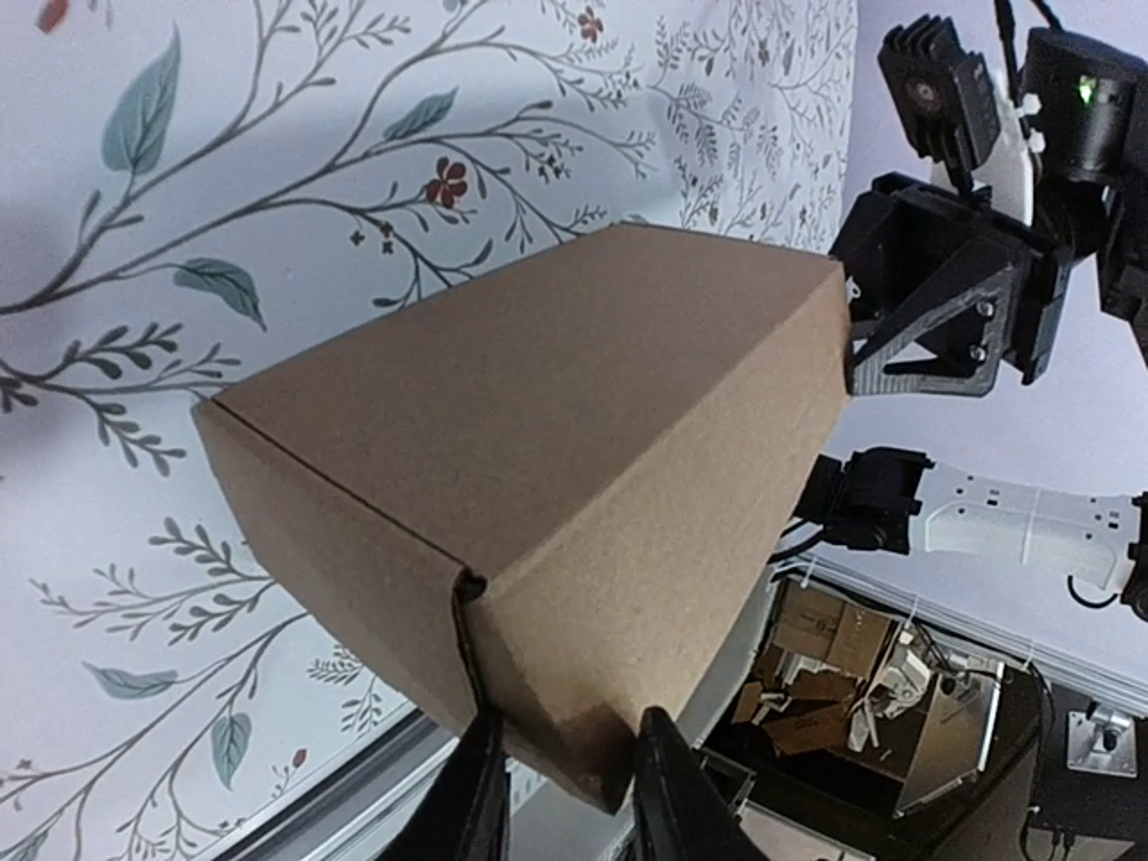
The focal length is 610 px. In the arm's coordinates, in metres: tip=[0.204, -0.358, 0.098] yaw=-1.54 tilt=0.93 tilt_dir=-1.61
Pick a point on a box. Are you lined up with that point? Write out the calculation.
Box: pixel (587, 429)
Where the gripper would land, going straight down: (570, 737)
Offset right in the image ≈ 0.028 m
Offset up in the image ≈ 0.040 m
Image right, in the arm's axes = (cos(yaw), sin(yaw)) = (cos(-1.54), sin(-1.54)) = (0.031, -1.000)
Image up, in the arm's axes = (-sin(yaw), cos(yaw)) = (1.000, 0.031)
Move = offset right × image right + offset up × image up = 0.028 × (0.031, -1.000) + 0.040 × (1.000, 0.031) = (0.041, -0.027) m
New position = tip + move = (0.204, -0.358) + (0.041, -0.027) = (0.245, -0.385) m
Distance to move = √(0.041² + (-0.027)²) = 0.049 m
Lined up (within 0.02 m)? 0.049 ≥ 0.02, so no
